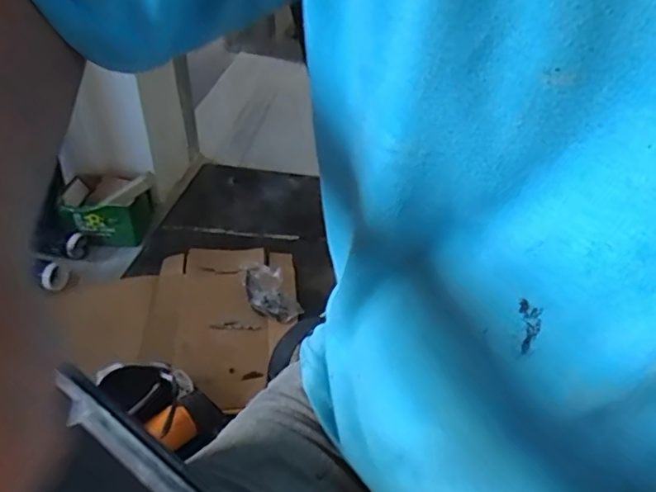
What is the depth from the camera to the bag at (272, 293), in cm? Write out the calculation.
Edge pixels: (253, 264), (285, 323)
True size parallel to the image plane ≈ 11.1 cm
Apparent size = sqrt((285 - 253)^2 + (323 - 264)^2) = 67 px
Focal length ≈ 570 px
Depth = focal length * true size / apparent size = 570 * 11.1 / 67 = 94.4 cm
